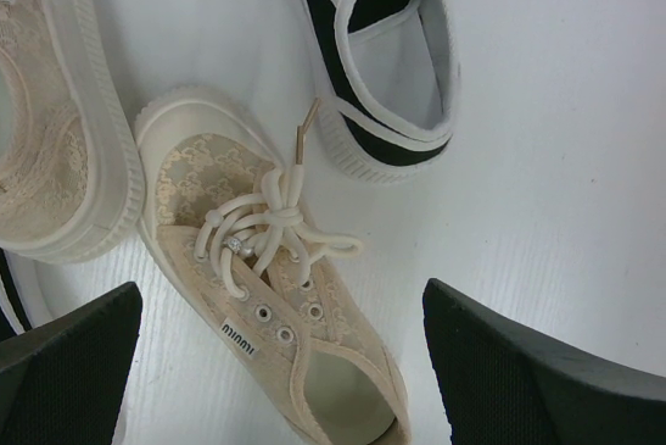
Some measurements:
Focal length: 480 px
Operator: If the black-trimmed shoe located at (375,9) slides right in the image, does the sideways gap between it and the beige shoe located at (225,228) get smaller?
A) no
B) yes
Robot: A
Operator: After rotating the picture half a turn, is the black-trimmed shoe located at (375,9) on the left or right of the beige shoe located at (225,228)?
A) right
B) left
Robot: B
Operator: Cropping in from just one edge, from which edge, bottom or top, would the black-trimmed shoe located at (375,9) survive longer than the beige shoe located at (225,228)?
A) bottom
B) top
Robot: A
